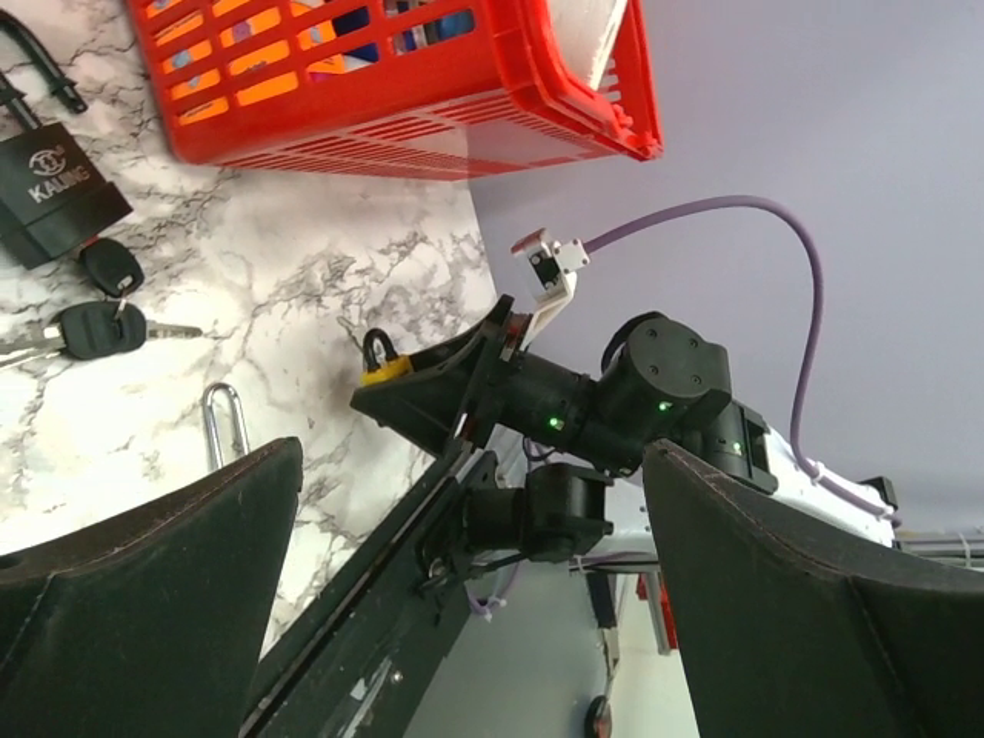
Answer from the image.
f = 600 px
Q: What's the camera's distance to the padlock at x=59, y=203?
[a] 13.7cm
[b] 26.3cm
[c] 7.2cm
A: b
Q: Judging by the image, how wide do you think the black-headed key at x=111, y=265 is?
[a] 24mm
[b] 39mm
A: a
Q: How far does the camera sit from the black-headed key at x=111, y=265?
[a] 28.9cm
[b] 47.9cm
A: a
